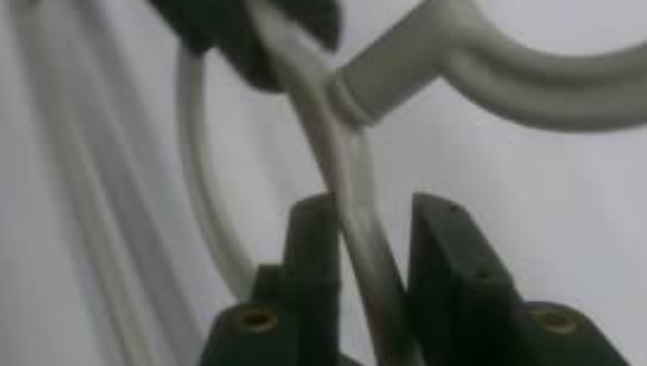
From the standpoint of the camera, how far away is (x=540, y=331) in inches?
2.42

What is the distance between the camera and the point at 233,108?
0.217 meters

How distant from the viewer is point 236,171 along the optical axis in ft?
0.689

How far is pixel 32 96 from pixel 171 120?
0.051 metres

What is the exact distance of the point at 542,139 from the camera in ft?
0.838

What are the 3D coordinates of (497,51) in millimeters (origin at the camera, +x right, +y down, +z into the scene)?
(28, -21, 84)

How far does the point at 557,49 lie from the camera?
0.274 meters

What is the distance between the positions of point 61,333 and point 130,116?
84 millimetres

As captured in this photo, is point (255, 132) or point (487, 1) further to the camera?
point (487, 1)

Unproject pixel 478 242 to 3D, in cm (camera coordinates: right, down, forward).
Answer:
(2.3, 0.9, 7.9)

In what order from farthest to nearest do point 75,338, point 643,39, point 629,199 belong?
1. point 643,39
2. point 629,199
3. point 75,338

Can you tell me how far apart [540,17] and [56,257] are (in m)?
0.256

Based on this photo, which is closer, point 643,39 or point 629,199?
point 629,199

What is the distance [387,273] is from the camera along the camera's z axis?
3.47 inches

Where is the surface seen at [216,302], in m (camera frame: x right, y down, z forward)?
(-0.040, 0.045, 0.193)

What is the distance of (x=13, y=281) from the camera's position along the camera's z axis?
0.177 m

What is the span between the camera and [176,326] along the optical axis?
7.36 inches

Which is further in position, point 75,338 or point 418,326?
point 75,338

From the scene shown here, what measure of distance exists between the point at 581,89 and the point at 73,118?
179mm

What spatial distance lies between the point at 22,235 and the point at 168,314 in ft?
0.190

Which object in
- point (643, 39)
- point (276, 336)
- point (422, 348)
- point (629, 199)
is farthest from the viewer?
point (643, 39)

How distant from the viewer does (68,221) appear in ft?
0.614

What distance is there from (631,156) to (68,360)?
27.3cm
